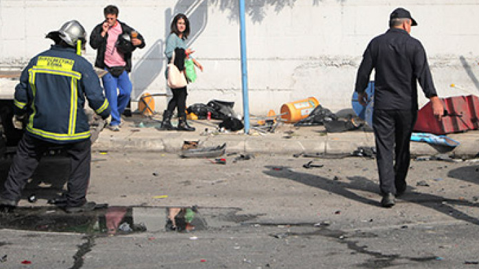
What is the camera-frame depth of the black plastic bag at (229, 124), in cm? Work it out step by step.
Edges: (218, 123), (243, 127)
Real size across the line of sight ≈ 36.3 cm
Apparent size = √((243 − 218)² + (127 − 123)²) = 25 px
Focal length ≈ 740 px
Distance = focal length × real size ÷ apparent size = 740 × 36.3 ÷ 25 = 1074.5 cm
